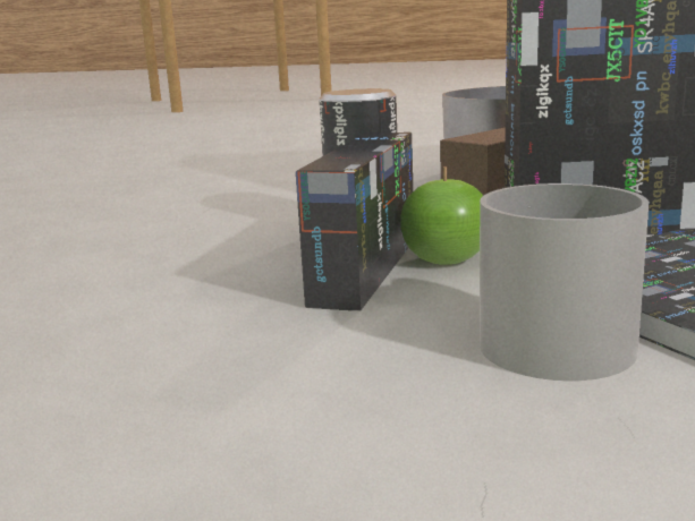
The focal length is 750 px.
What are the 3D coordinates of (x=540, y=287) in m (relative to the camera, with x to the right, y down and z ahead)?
(0.094, 0.013, 0.367)

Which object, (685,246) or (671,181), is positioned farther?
(671,181)

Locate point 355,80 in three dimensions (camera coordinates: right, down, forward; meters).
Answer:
(0.027, -0.606, 2.530)

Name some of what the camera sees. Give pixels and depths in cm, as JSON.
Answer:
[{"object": "box", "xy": [353, 219], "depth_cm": 46.4}, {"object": "mug", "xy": [561, 279], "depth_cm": 36.2}]

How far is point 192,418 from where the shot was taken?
14.14 inches

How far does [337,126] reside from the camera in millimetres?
622

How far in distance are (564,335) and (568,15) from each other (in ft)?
0.98

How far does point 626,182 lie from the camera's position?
1.974 ft

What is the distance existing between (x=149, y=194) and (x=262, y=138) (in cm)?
43.5

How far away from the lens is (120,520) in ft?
0.94

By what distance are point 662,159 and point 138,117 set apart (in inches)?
53.95

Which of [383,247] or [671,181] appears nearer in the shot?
[383,247]

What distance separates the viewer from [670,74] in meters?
0.58

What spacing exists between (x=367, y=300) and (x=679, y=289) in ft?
0.63

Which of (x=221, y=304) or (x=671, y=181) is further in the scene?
(x=671, y=181)

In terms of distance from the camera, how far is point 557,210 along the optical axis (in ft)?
1.42

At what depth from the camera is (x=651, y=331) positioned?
416 mm

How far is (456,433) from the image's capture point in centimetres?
33.4
